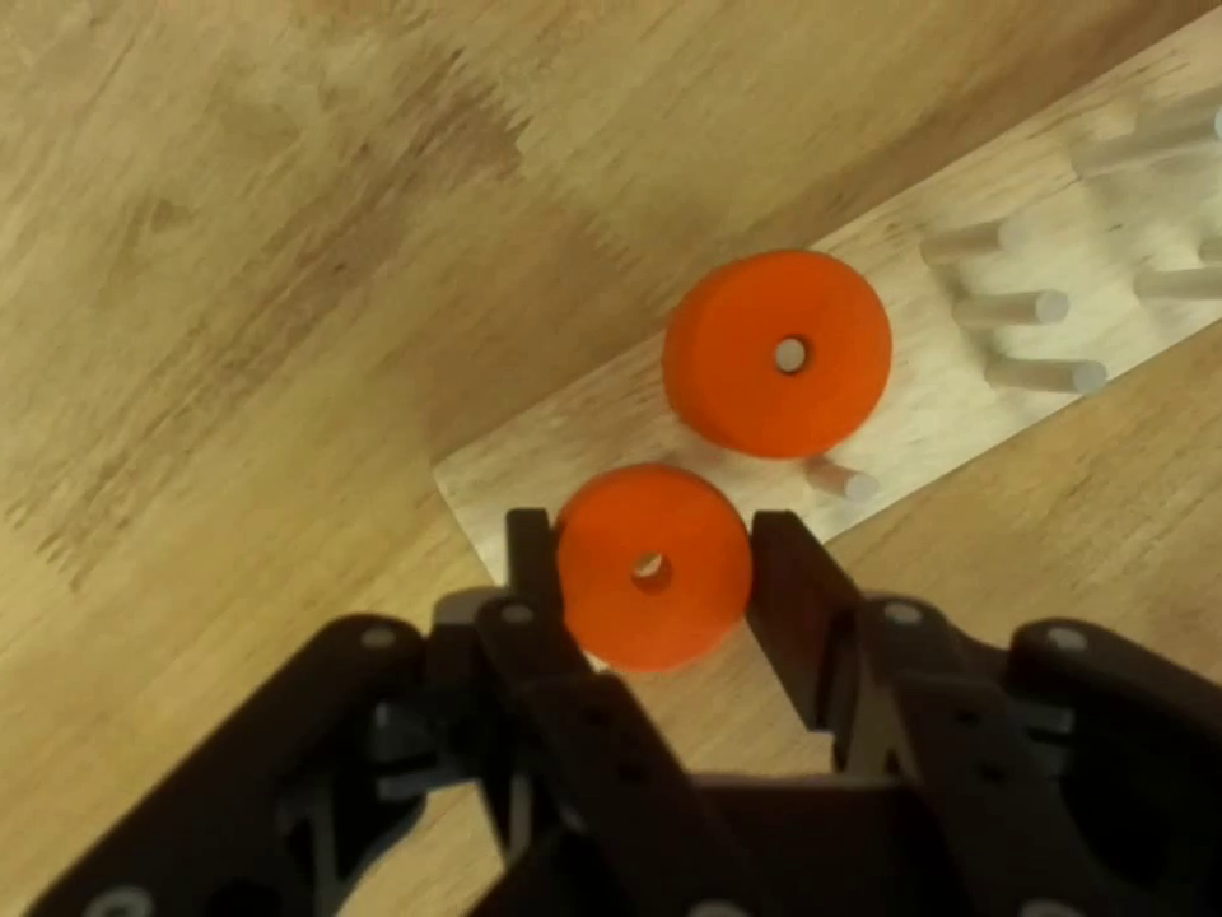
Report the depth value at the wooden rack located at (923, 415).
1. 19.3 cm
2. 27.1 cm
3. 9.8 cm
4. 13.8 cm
1

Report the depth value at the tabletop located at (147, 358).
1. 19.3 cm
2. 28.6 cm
1

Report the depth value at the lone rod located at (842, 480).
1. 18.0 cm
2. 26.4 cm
1

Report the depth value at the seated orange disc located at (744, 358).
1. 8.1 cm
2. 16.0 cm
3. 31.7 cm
2

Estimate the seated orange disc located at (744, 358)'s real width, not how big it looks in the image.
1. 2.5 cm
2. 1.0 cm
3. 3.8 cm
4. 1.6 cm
3

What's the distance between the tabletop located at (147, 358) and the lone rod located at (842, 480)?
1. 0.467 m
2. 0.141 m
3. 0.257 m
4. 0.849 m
2

